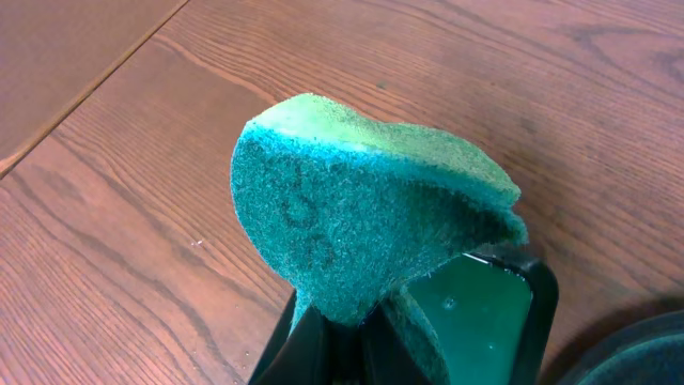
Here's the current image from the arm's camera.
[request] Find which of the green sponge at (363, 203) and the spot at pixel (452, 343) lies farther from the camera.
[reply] I think the spot at pixel (452, 343).
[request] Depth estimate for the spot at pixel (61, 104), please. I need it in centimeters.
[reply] It's roughly 49.5cm from the lens.
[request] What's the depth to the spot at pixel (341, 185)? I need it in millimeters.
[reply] Approximately 75mm.
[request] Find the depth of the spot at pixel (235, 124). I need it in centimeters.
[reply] The depth is 43.1cm.
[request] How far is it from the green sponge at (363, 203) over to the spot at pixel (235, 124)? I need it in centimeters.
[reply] 39.1cm
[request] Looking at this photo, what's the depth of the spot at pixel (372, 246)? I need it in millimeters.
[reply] Close to 79mm.
